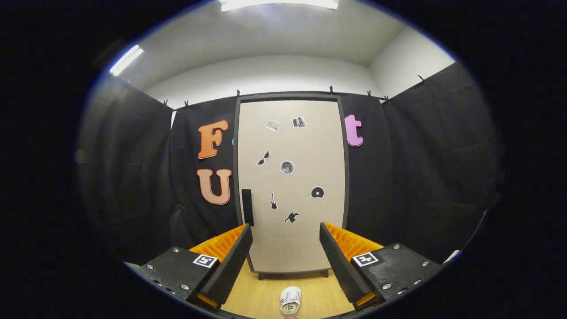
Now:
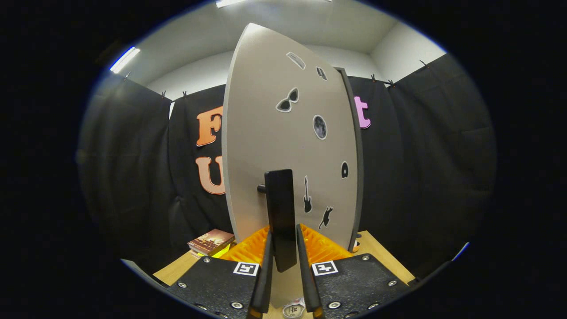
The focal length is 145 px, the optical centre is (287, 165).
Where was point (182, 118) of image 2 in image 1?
[183, 128]
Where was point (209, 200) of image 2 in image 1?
[210, 210]
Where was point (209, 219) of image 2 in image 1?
[209, 227]
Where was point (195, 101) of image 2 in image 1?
[197, 113]
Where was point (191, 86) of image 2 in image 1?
[192, 95]
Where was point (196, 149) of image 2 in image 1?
[197, 161]
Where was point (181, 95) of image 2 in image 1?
[183, 105]
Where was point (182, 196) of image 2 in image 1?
[183, 202]
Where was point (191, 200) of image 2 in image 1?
[192, 207]
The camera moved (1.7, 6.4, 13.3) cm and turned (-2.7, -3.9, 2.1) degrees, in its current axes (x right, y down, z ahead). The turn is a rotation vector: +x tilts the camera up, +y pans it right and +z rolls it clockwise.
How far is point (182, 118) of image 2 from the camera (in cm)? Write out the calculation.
In image 1: (183, 128)
Lens distortion: too large to triangulate
Estimated depth ≈ 85.7 cm
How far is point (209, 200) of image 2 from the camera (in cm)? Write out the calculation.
In image 1: (210, 210)
Lens distortion: too large to triangulate
Estimated depth ≈ 83.2 cm
